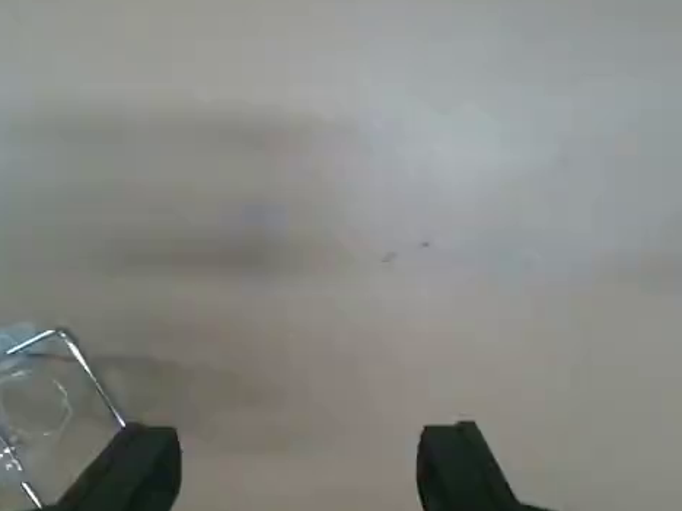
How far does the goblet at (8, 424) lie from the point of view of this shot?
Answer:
~52.3 cm.
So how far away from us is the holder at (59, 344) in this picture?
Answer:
~51.0 cm.
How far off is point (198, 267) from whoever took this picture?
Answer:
~50.2 cm.
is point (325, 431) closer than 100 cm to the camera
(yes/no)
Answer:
Yes.
